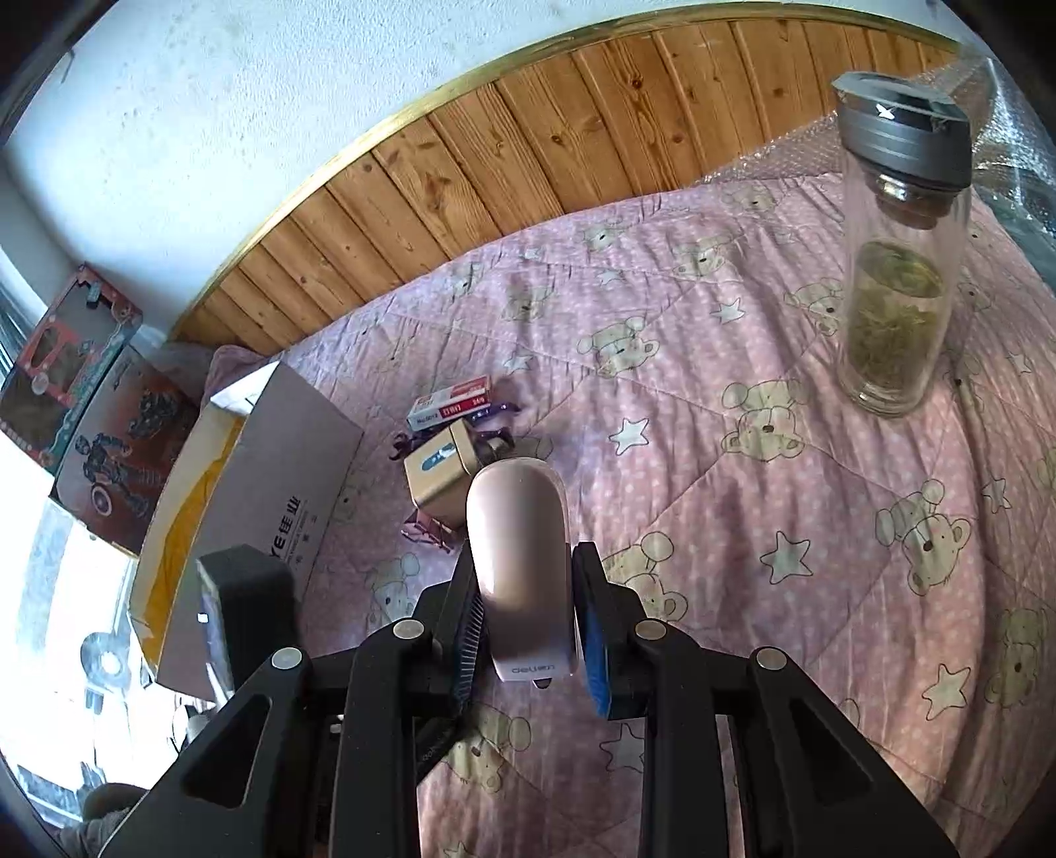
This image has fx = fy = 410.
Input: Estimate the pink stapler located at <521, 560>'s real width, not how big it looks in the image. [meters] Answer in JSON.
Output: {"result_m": 0.023}
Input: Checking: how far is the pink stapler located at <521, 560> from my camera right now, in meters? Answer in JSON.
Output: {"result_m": 0.092}
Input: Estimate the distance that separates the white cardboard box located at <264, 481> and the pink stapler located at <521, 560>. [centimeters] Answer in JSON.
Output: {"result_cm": 29.7}
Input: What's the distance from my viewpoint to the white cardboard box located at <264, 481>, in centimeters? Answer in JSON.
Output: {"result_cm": 29.1}
